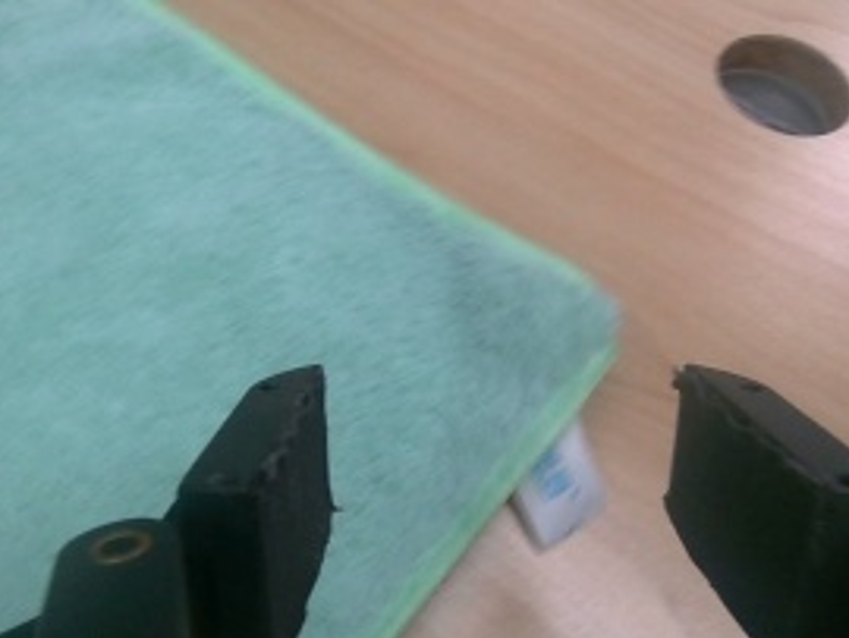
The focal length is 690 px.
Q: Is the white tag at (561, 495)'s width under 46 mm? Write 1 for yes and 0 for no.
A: 1
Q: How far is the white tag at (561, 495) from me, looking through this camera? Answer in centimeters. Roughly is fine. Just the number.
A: 17
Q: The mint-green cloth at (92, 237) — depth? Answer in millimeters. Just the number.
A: 189
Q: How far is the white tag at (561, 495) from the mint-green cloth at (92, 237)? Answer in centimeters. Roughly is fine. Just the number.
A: 15
